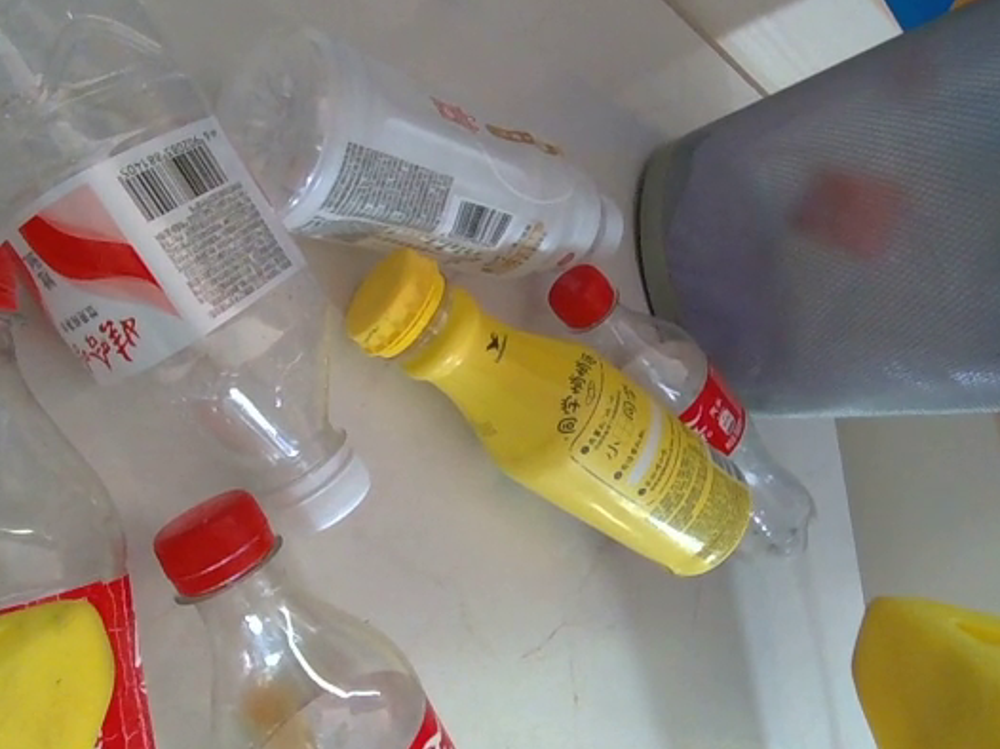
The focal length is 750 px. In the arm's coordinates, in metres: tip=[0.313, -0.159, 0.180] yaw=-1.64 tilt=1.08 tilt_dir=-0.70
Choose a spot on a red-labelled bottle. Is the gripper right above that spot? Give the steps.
Red-labelled bottle: pixel (329, 730)
Spot straight below the gripper: (29, 636)
Error right in the picture: about 0.063 m
Error up in the picture: about -0.025 m
Picture right, in the arm's axes = (cos(yaw), sin(yaw)) = (cos(-1.64), sin(-1.64)) = (-0.069, -0.998)
Picture up, in the arm's axes = (-sin(yaw), cos(yaw)) = (0.998, -0.069)
Move = error right * picture right + error up * picture up = 0.063 * (-0.069, -0.998) + (-0.025) * (0.998, -0.069) = (-0.029, -0.061) m
Target = tip + move = (0.313, -0.159) + (-0.029, -0.061) = (0.284, -0.220) m
Distance to move = sqrt((-0.029)^2 + (-0.061)^2) = 0.068 m
Lined up (within 0.02 m)? 0.068 >= 0.02, so no
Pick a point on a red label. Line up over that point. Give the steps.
Red label: pixel (715, 417)
Spot straight below the gripper: (29, 636)
Error right in the picture: about 0.291 m
Error up in the picture: about 0.103 m
Picture right, in the arm's axes = (cos(yaw), sin(yaw)) = (cos(-1.64), sin(-1.64)) = (-0.069, -0.998)
Picture up, in the arm's axes = (-sin(yaw), cos(yaw)) = (0.998, -0.069)
Move = error right * picture right + error up * picture up = 0.291 * (-0.069, -0.998) + 0.103 * (0.998, -0.069) = (0.083, -0.298) m
Target = tip + move = (0.313, -0.159) + (0.083, -0.298) = (0.396, -0.457) m
Distance to move = sqrt(0.083^2 + (-0.298)^2) = 0.309 m
Lined up to begin with (within 0.02 m)? 0.309 >= 0.02, so no
